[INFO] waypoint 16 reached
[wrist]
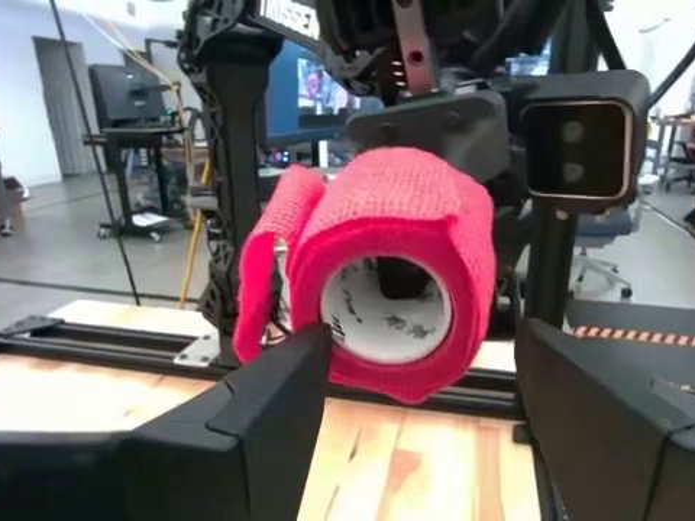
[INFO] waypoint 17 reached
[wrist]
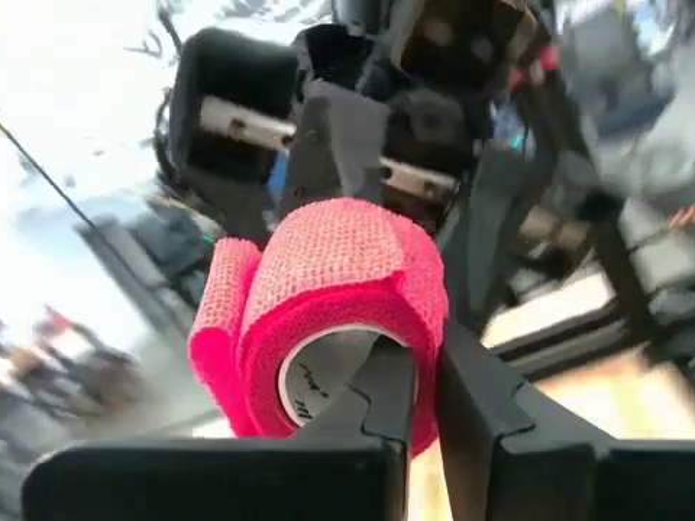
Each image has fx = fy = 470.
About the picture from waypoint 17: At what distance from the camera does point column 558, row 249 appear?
about 21.1 centimetres
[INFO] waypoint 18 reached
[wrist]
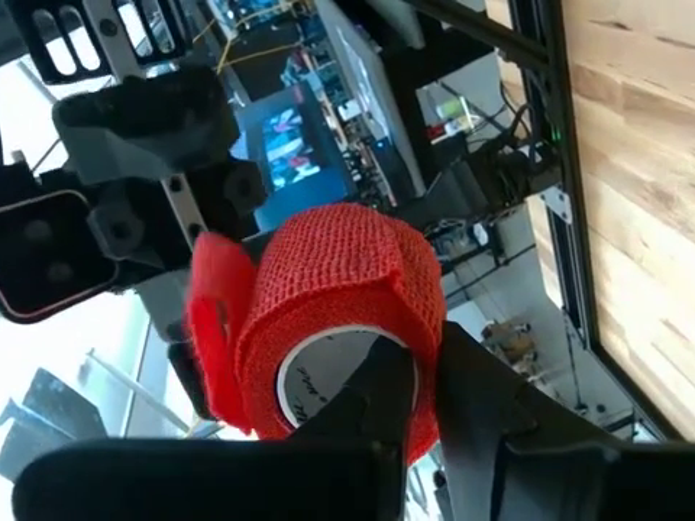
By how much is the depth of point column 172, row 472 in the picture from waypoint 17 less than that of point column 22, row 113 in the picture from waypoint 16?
477.9 centimetres
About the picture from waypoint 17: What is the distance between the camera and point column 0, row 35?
about 328.8 centimetres
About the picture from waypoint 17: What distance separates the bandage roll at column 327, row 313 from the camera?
about 9.1 centimetres
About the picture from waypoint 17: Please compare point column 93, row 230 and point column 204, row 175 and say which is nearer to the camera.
point column 204, row 175
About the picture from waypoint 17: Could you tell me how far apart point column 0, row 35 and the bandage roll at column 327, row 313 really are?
about 421.7 centimetres
